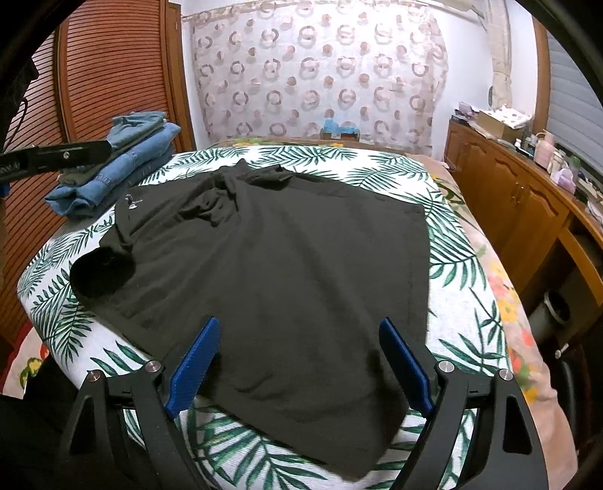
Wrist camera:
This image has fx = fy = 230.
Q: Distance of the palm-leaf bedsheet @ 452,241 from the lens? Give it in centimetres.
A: 19.5 centimetres
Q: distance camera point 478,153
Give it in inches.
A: 45.5 inches
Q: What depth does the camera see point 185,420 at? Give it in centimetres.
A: 9.7 centimetres
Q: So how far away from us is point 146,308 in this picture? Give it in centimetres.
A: 15.0 centimetres
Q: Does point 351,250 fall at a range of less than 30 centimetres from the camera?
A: Yes
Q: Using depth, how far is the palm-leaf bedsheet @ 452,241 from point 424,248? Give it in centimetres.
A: 4.0 centimetres
